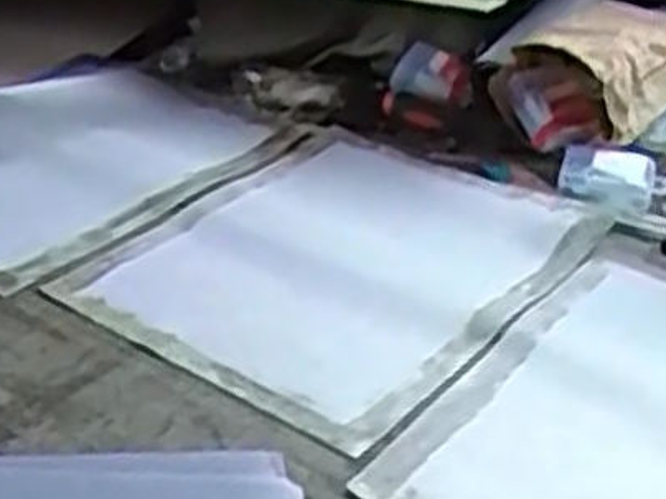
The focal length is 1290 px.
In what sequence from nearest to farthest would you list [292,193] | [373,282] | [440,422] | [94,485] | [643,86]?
[94,485], [440,422], [373,282], [292,193], [643,86]

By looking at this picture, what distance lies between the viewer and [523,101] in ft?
3.504

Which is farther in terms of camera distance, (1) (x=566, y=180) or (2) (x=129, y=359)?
(1) (x=566, y=180)

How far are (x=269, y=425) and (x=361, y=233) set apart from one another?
0.689 feet

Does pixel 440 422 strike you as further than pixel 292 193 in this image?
No

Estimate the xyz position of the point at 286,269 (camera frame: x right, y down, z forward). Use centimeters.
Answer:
(-3.2, 1.3, 87.7)

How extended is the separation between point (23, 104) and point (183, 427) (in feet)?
1.262

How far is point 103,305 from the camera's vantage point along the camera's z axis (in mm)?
832

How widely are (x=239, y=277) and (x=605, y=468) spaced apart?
0.278 m

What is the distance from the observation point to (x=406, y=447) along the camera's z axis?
28.94 inches

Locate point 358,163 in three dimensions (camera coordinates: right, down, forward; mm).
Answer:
(20, -68, 1022)

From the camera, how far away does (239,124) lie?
1.071 metres

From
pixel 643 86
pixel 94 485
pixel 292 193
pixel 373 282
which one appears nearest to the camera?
pixel 94 485

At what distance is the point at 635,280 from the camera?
0.911 meters

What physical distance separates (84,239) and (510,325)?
302 mm

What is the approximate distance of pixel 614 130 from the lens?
1.038 m

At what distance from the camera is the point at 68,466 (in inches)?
27.04

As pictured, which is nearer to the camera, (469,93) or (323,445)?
(323,445)

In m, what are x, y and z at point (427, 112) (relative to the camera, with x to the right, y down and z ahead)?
(0.080, -0.117, 1.105)

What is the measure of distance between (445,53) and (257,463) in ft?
1.772

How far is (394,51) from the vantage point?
1.149 m

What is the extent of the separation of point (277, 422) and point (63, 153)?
1.176ft

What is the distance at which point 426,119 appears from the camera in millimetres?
1102
